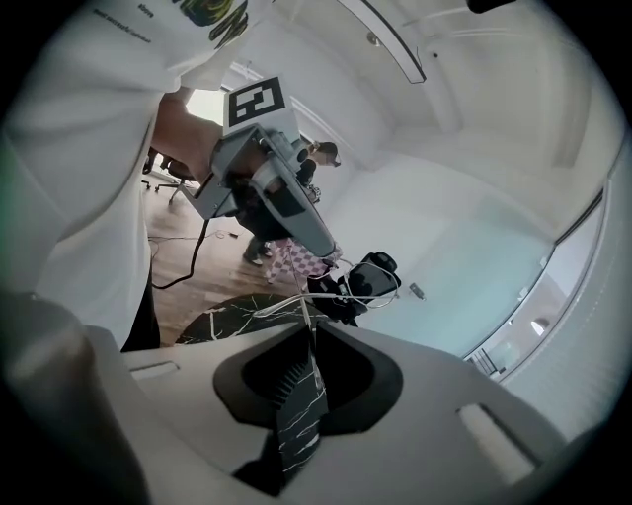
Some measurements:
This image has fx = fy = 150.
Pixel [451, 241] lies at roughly 4.2 feet from the camera.
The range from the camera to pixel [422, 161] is 5.8 feet.
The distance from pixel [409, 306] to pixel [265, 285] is 5.5 feet.
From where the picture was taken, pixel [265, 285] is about 5.6 feet away.
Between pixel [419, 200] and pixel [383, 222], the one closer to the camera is pixel [419, 200].
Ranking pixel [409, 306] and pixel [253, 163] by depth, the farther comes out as pixel [409, 306].
